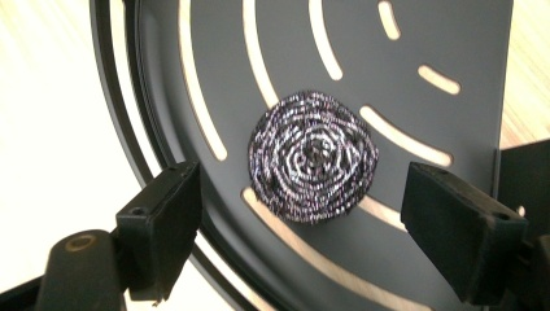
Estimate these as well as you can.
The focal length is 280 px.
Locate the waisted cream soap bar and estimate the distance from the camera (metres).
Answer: I can't find the waisted cream soap bar in this picture.
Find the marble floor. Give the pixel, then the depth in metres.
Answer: I'd need a view that shows the marble floor, and this one doesn't.
i need the depth for pixel (419, 180)
Answer: 0.088 m
Pixel (391, 227) to pixel (59, 156), how far?
Answer: 0.199 m
